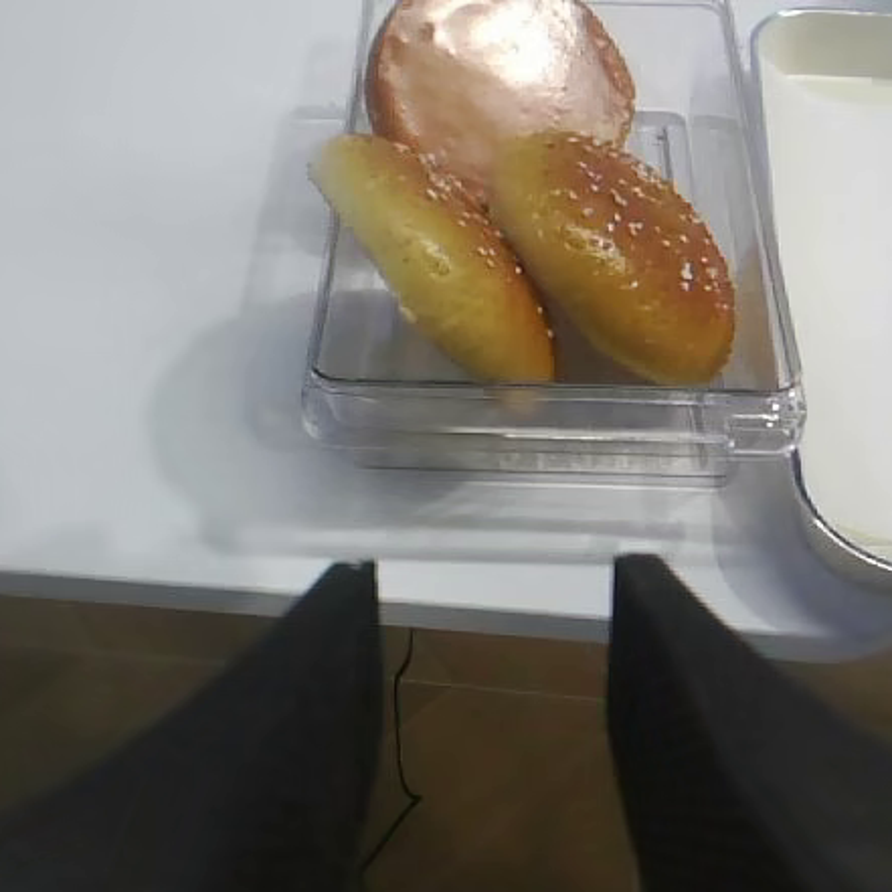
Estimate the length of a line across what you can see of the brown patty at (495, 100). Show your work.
True size ≈ 10.2 cm
Edge pixels: (367, 100), (634, 100)
Size in the image = 634 − 367 = 267 px
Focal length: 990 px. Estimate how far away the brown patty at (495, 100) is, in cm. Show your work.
Depth = focal length × true size ÷ size in the image = 990 × 10.2 ÷ 267 = 37.8 cm
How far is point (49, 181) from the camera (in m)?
0.413
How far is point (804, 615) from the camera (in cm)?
30.0
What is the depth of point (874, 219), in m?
0.403
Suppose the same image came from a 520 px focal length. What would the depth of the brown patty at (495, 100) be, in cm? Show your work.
Depth = focal length × true size ÷ size in the image = 520 × 10.2 ÷ 267 = 19.9 cm
